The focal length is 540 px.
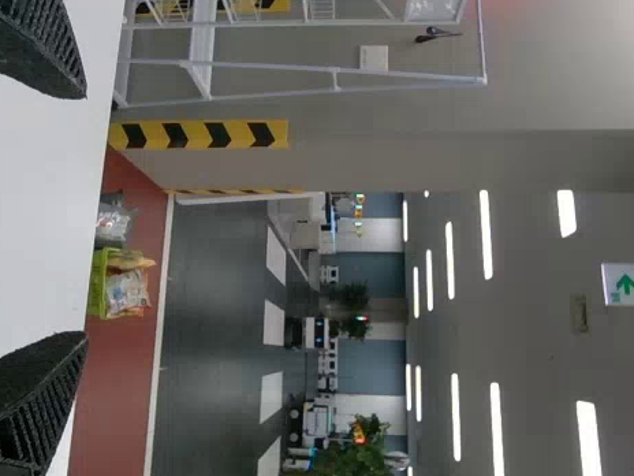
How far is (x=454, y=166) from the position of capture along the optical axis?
100.36 inches

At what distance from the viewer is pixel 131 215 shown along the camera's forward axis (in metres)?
2.176

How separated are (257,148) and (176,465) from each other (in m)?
2.175

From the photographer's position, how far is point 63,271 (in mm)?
494

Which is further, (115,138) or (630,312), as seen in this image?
(630,312)

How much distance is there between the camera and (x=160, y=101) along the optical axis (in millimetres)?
2279

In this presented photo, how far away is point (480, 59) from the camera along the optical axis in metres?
2.054

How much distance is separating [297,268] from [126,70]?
8.093 m

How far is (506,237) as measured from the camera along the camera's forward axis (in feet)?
18.844

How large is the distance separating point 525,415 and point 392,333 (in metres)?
6.207

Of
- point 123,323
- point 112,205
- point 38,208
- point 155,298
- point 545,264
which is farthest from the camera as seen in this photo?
point 545,264

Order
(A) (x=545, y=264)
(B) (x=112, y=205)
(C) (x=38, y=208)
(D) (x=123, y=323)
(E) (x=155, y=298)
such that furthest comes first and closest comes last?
(A) (x=545, y=264), (E) (x=155, y=298), (D) (x=123, y=323), (B) (x=112, y=205), (C) (x=38, y=208)

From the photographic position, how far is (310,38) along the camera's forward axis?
2.338 m

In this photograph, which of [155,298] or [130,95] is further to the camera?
[155,298]

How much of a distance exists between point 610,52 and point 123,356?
2.520 m

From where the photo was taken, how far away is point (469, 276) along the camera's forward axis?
24.509ft

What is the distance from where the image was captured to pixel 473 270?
286.76 inches

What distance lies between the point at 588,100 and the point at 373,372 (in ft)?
31.698

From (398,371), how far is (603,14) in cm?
970.7

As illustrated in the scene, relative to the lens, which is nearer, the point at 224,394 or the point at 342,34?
the point at 342,34

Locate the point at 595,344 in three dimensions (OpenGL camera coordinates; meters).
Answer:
(1.851, -0.705, -3.694)

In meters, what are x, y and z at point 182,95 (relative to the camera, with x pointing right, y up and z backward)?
(-0.587, 0.625, -2.297)

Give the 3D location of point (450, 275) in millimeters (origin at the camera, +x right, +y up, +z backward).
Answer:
(2145, -601, -8857)
